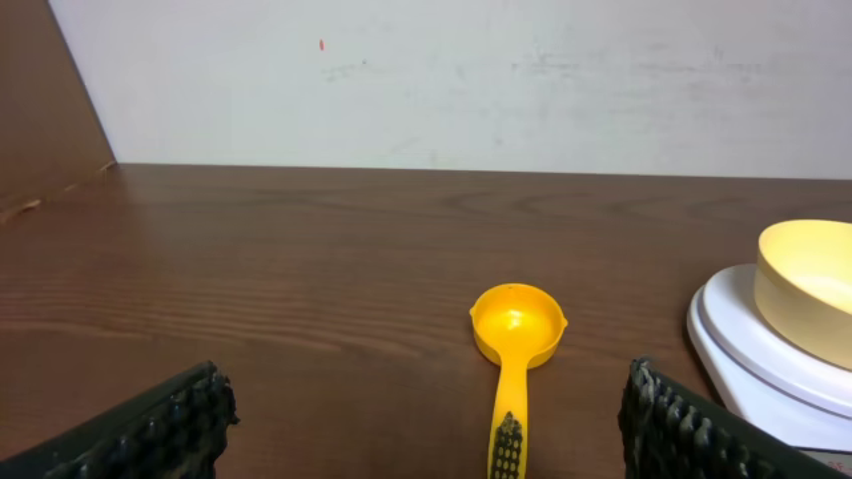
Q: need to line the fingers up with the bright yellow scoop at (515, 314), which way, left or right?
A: That's right.
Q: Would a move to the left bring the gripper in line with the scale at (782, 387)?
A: no
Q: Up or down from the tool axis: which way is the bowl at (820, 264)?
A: Go down.
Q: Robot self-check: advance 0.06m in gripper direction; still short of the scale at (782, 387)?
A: yes
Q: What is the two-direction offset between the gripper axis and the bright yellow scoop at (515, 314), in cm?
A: The gripper should go 6.6cm right and 12.5cm down.
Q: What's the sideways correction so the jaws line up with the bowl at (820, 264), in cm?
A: 28.2cm right, more or less.
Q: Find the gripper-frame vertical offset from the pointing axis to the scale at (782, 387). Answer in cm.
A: It's 12.0cm down in the gripper's frame.
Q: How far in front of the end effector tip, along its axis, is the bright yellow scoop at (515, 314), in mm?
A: Close to 202mm.
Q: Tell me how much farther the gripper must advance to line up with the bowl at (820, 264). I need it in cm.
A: 19.9cm along the approach axis.
